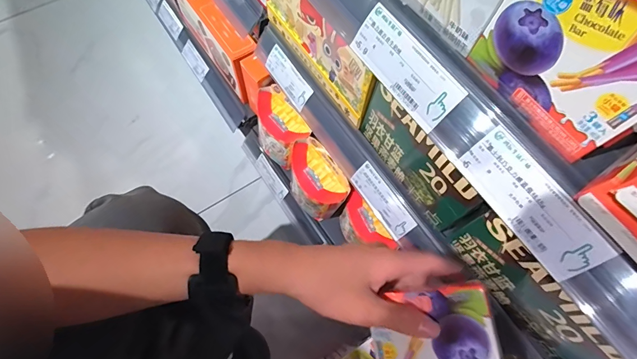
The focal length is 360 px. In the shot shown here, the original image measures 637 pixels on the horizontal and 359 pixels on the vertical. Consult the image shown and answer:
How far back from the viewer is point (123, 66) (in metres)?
0.943

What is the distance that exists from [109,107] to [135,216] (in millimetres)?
656

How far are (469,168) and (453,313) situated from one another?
110 mm

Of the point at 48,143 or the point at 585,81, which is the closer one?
the point at 585,81

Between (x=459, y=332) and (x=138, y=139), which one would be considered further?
(x=138, y=139)

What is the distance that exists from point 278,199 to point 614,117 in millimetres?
550

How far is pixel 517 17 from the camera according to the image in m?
0.194

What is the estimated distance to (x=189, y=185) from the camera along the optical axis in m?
0.843

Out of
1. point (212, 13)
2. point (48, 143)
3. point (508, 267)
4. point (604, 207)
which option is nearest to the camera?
point (604, 207)

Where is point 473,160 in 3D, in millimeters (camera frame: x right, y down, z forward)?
(102, -13, 237)

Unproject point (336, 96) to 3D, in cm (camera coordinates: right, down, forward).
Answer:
(2.3, -10.3, 44.7)

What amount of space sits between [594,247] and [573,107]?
0.080 metres

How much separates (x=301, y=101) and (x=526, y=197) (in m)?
0.327

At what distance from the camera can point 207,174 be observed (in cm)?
85.2

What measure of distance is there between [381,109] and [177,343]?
334 millimetres

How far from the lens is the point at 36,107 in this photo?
87.5 centimetres

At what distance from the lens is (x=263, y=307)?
722 mm

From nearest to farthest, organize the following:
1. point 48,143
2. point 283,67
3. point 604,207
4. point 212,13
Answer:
1. point 604,207
2. point 283,67
3. point 212,13
4. point 48,143

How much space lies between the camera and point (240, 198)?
2.723 ft

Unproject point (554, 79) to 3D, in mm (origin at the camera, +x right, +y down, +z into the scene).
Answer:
(127, -53, 193)

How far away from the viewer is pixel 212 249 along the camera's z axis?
0.275 m

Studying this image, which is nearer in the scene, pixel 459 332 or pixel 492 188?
pixel 492 188

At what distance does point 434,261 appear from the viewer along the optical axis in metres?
0.285
